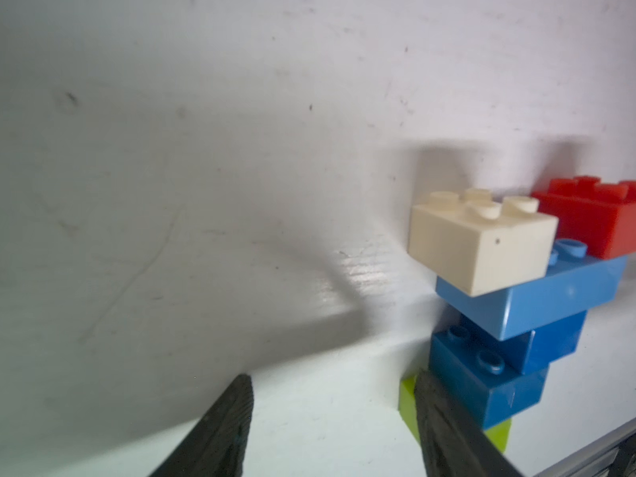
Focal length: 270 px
<question>Work out how far the spot at (147, 264) is from the camera's viewpoint. A rough figure will do.</question>
<answer>8 cm</answer>
<question>The spot at (519, 222) and the spot at (555, 162): which of them is farther from the lens?</question>
<answer>The spot at (555, 162)</answer>
<question>Say which is more distant from the camera: the spot at (404, 35) or the spot at (394, 453).</question>
<answer>The spot at (394, 453)</answer>
<question>From this vantage point, how far off is the spot at (168, 425)? A rough figure will do.</question>
<answer>9 cm</answer>
<question>Estimate the true distance between the spot at (404, 35) and the spot at (519, 222). A rough figure will do.</question>
<answer>6 cm</answer>
<question>How far into the scene is the spot at (503, 254), counting from the camera? A rough figure will do.</question>
<answer>8 cm</answer>
